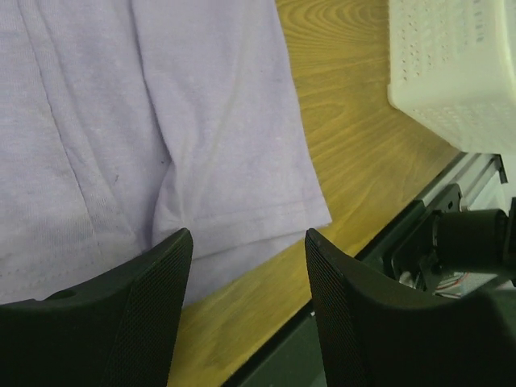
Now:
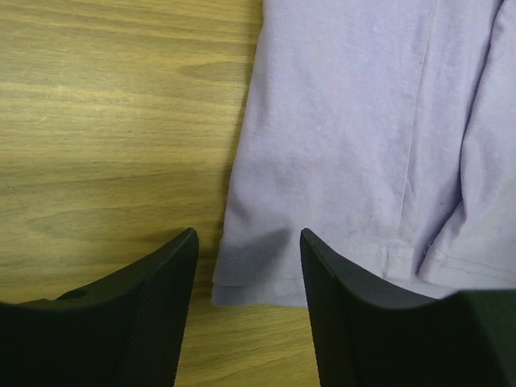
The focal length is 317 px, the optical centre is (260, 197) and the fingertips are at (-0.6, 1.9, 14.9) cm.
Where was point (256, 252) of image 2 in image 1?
out of view
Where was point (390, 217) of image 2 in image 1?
[66, 209]
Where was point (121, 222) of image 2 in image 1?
out of view
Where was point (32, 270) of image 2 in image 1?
out of view
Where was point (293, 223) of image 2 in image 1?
out of view
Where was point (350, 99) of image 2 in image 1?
out of view
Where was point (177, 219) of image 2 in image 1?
out of view
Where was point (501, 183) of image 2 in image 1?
[214, 110]
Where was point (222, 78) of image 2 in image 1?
out of view
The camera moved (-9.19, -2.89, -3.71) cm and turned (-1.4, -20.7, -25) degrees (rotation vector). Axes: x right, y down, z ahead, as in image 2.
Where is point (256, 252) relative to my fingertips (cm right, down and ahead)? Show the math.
Match in image 1: out of view, so can't triangulate
Depth by eye ≈ 15.7 cm
Right of the camera = (x − centre x) × depth ÷ focal length = (256 − 260) × 15.7 ÷ 317 = -0.2 cm
Down from the camera = (y − centre y) × depth ÷ focal length = (252 − 197) × 15.7 ÷ 317 = 2.7 cm
From the fingertips = (right, down, depth) − fingertips = (-0.2, 2.7, 15.7) − (-0.6, 1.9, 14.9) = (0.4, 0.8, 0.8) cm
Is that point where the fingertips would close? maybe
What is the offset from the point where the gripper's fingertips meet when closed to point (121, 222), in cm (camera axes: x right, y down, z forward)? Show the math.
Match in image 1: out of view, so can't triangulate
Depth by eye ≈ 14.0 cm
Right of the camera = (x − centre x) × depth ÷ focal length = (121 − 260) × 14.0 ÷ 317 = -6.1 cm
Down from the camera = (y − centre y) × depth ÷ focal length = (222 − 197) × 14.0 ÷ 317 = 1.1 cm
From the fingertips = (right, down, depth) − fingertips = (-6.1, 1.1, 14.0) − (-0.6, 1.9, 14.9) = (-5.5, -0.8, -0.9) cm
Is that point where the fingertips would close? no
